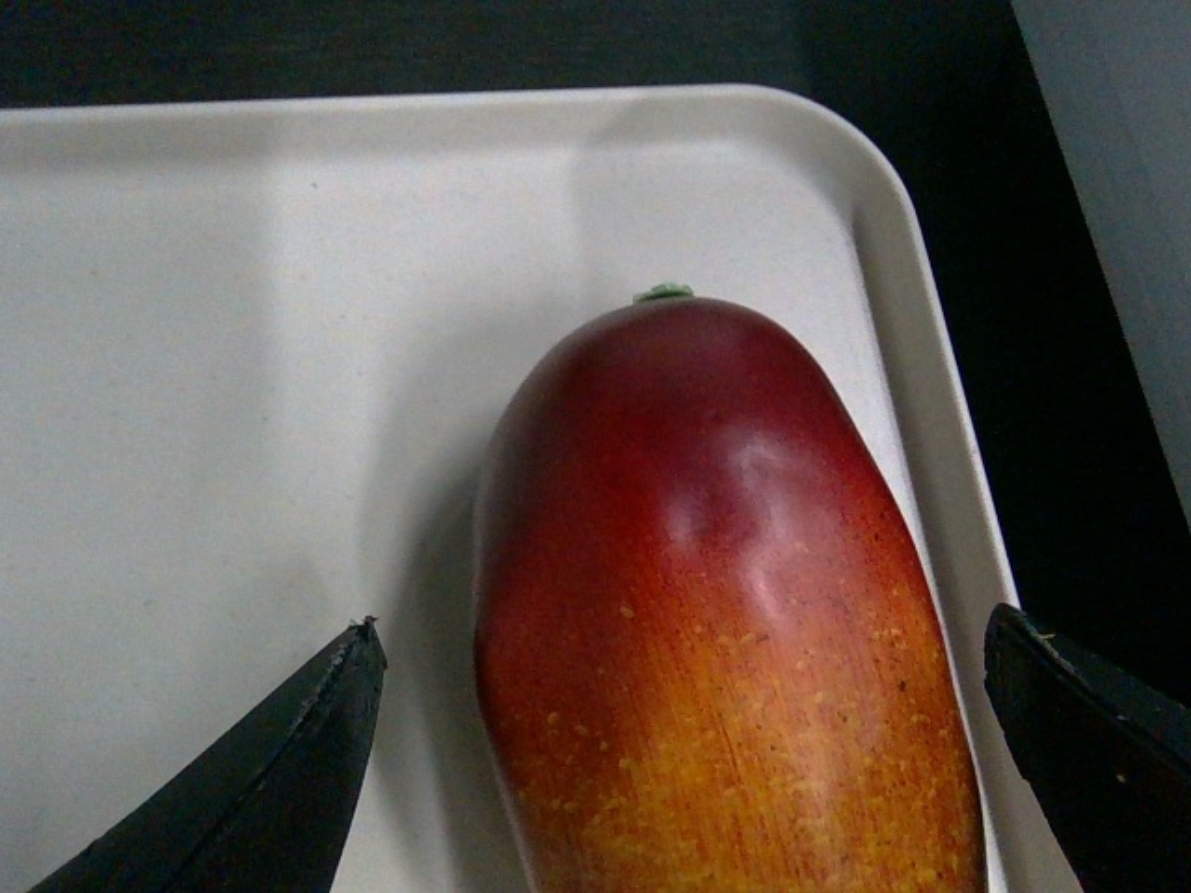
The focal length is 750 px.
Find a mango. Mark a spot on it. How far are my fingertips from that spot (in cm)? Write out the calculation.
Where the fingertips would meet: pixel (677, 629), depth ≈ 10.0 cm
Mango: pixel (726, 616), depth ≈ 7.5 cm
Forward = object depth - fingertip depth = 7.5 - 10.0 = -2.5 cm
Right of the fingertips ≈ 0.3 cm
Down from the fingertips ≈ -0.7 cm
Straight-line distance = √(forward² + right² + down²) = √((-2.5)² + 0.3² + (-0.7)²) = 2.6 cm
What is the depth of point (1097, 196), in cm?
13.9
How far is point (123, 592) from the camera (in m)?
0.123
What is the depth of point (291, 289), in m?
0.138
